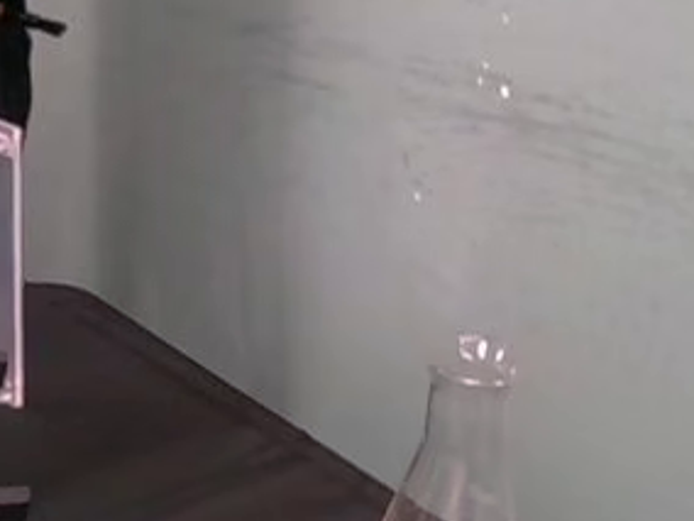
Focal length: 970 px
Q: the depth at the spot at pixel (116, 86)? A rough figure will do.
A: about 1.3 m
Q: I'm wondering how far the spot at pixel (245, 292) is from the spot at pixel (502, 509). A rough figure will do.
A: about 0.7 m
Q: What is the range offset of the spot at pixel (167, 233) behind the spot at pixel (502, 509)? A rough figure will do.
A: about 0.8 m
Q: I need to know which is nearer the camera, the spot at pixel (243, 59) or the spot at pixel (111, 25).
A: the spot at pixel (243, 59)
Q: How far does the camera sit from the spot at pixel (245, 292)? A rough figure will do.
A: about 1.1 m
